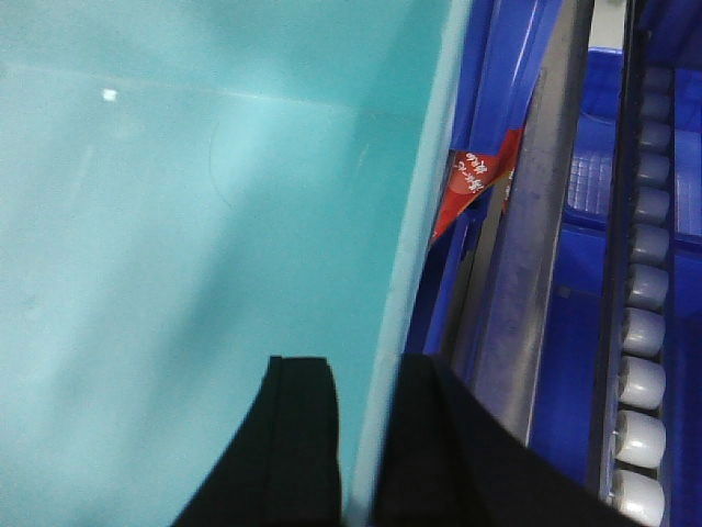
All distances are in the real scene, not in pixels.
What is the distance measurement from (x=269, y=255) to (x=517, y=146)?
285mm

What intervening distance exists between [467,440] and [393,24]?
0.573 ft

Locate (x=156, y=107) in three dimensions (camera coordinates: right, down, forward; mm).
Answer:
(-83, -60, 235)

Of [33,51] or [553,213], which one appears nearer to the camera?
[33,51]

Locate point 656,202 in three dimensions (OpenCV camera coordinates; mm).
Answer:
(209, -29, 373)

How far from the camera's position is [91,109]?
0.237m

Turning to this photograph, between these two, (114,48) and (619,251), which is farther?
(619,251)

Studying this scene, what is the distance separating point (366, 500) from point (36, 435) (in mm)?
177

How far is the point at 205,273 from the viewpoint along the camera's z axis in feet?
0.702

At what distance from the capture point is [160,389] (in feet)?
0.680

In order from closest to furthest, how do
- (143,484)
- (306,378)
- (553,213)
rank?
1. (306,378)
2. (143,484)
3. (553,213)

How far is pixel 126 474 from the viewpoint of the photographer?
0.663 feet

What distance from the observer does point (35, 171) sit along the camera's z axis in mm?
230

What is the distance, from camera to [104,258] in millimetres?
218

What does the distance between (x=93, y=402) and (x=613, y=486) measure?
0.943ft

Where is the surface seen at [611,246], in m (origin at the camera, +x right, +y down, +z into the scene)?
(0.215, 0.001, 0.449)

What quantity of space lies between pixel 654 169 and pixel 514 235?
0.117m

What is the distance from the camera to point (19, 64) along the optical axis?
242mm

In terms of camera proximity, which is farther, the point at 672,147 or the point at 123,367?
the point at 672,147

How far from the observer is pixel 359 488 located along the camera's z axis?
81 mm

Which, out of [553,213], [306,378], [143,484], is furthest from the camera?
[553,213]

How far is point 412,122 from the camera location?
239 millimetres
